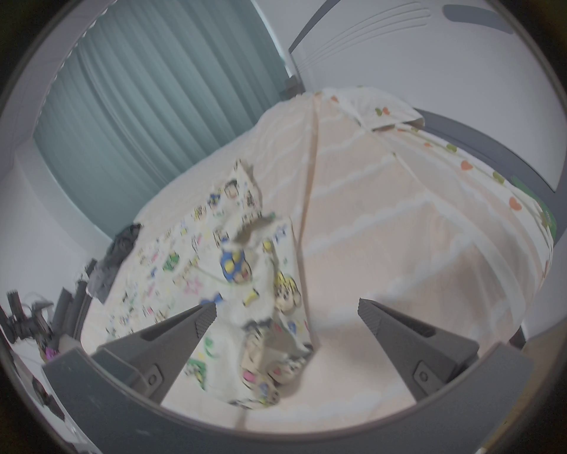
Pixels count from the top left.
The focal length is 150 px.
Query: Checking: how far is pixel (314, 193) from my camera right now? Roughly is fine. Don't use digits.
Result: Twenty-two centimetres.
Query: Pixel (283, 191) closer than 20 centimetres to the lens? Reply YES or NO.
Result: NO.
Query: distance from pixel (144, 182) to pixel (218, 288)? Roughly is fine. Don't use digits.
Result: Two hundred six centimetres.
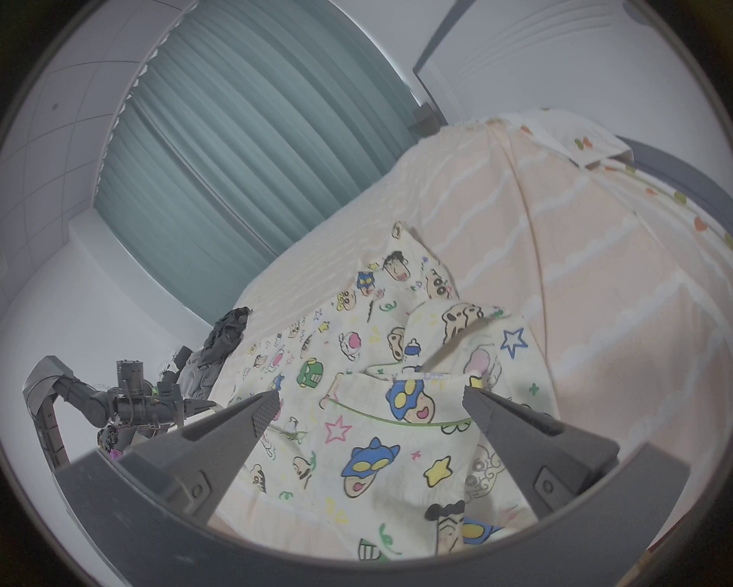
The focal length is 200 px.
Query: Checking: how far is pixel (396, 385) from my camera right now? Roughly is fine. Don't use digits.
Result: Eighteen centimetres.
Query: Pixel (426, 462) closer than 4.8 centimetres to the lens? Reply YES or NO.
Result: NO.
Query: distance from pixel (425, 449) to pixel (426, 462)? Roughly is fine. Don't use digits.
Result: One centimetre.
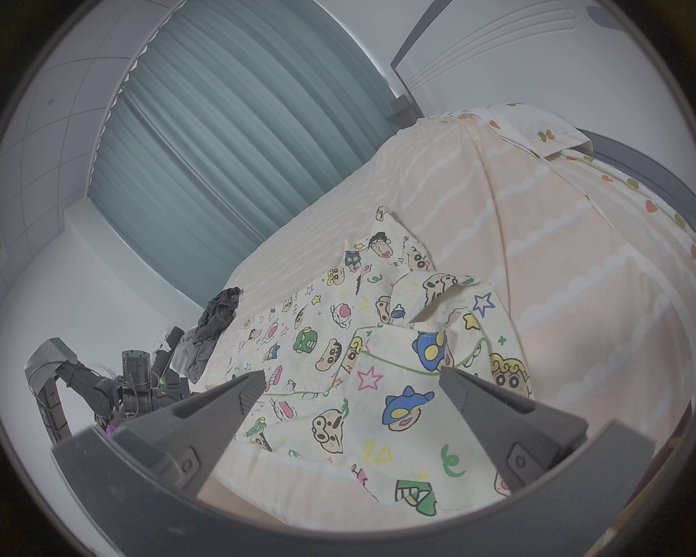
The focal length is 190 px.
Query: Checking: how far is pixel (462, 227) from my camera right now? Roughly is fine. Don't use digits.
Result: Twenty-three centimetres.
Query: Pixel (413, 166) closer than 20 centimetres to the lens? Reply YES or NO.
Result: NO.
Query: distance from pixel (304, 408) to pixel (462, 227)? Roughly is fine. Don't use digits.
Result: Thirty-two centimetres.
